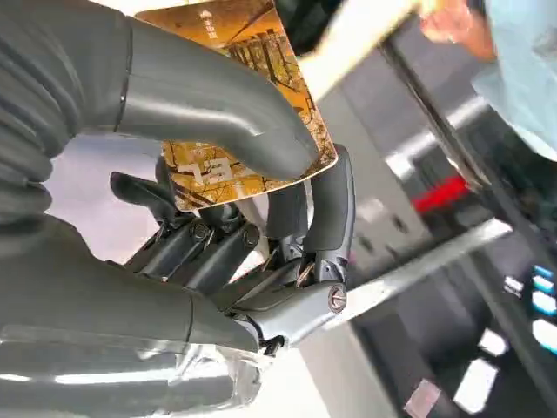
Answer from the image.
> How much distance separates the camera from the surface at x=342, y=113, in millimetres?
That's 1119 mm.
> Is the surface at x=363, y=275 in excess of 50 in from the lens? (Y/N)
N.
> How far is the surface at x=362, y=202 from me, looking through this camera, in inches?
I'd estimate 40.0 in.
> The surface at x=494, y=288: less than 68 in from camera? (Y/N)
N.
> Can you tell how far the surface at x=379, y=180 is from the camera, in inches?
About 39.7 in.
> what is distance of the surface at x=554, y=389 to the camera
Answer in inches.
107.7 in.
